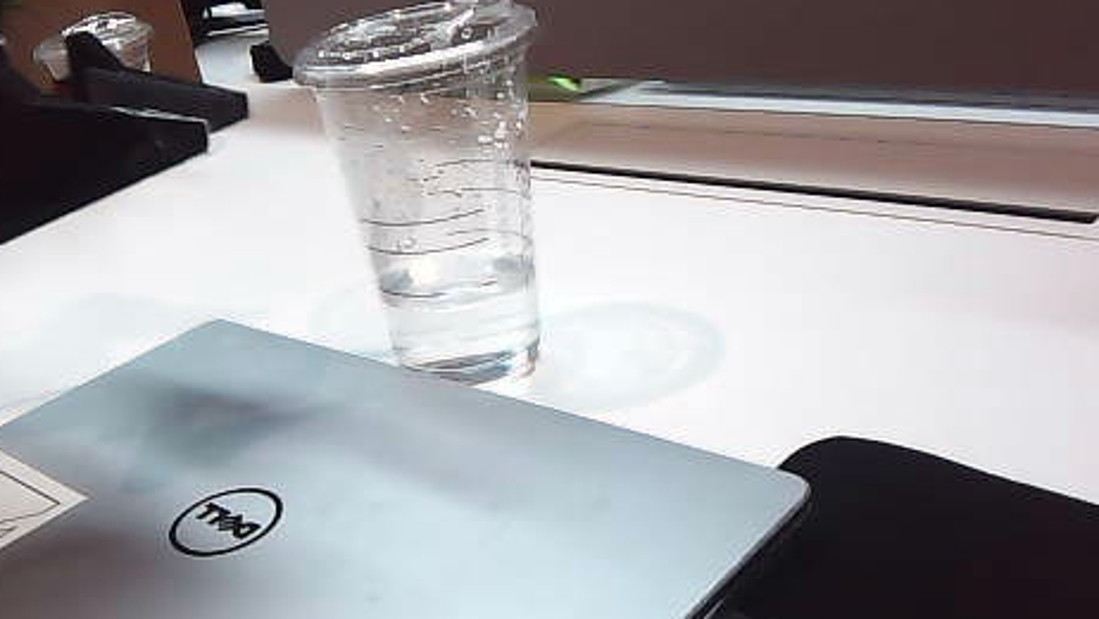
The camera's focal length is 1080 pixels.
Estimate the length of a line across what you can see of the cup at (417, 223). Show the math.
Physical size ≈ 14.1 cm
Endpoints: (414, 7), (420, 366)
Size in the image = √((420 − 414)² + (366 − 7)²) = 359 px
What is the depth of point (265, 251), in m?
0.678
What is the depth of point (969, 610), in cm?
29.7
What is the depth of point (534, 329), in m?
0.475
